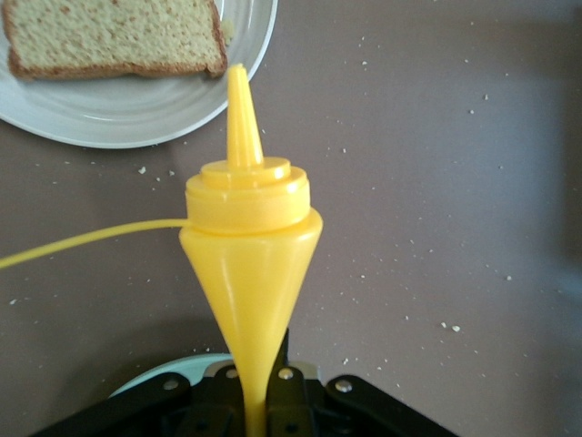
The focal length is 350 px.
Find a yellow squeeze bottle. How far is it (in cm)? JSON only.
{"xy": [249, 237], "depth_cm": 10.1}
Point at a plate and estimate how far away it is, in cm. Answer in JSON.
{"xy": [128, 111], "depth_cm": 22.0}
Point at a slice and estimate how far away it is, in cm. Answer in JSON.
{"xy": [61, 38], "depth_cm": 18.9}
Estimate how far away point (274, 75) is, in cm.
24.9
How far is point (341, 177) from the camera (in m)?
0.28
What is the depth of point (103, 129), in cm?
20.9
